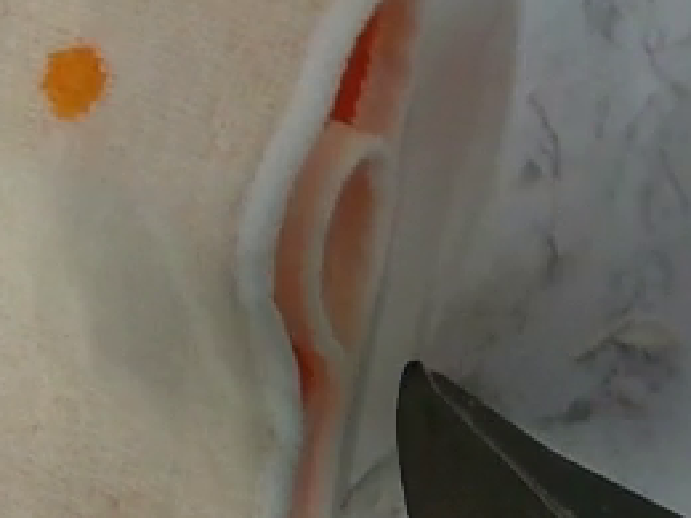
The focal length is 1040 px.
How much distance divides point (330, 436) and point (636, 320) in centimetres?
4.5

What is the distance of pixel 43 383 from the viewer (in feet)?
0.535

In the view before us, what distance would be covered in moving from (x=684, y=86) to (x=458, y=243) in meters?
0.035

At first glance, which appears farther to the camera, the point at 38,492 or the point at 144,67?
the point at 38,492

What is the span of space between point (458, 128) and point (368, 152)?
1.6cm

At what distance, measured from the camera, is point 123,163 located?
0.453 feet

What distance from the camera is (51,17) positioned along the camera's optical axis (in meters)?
0.141

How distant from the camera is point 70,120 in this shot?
14.1 centimetres

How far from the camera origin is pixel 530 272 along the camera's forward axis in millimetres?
143

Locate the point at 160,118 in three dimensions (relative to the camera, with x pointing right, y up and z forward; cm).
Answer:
(-2.4, 1.8, 13.5)

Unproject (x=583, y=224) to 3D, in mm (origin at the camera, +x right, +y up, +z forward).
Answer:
(30, 4, 139)

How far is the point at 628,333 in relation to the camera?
0.458 ft

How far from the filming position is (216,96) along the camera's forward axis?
0.131 meters

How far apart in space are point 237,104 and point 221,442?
0.050 metres

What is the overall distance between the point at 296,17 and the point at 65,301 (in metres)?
0.059

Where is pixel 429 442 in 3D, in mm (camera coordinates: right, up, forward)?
(10, -24, 138)

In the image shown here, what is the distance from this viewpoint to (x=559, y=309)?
0.143 meters

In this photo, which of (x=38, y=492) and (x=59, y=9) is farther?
(x=38, y=492)

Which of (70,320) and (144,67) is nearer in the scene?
(144,67)

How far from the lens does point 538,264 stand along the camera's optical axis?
0.143 metres
